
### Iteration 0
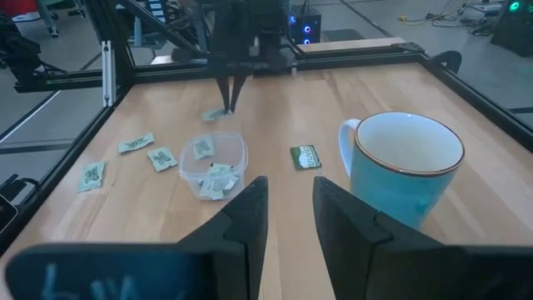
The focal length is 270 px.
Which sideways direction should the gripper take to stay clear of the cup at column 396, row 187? Left.
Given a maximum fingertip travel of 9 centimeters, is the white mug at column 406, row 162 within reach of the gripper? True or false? False.

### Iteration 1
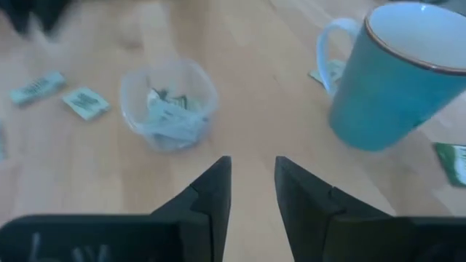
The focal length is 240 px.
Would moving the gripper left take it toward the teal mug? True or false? False.
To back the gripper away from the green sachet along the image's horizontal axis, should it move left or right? Left.
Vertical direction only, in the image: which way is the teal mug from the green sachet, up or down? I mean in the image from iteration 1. Up.
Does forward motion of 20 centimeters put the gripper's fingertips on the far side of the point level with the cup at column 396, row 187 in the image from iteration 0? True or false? True.
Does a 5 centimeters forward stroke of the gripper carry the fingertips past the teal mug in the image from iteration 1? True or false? False.
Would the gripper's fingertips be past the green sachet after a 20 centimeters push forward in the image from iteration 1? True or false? True.
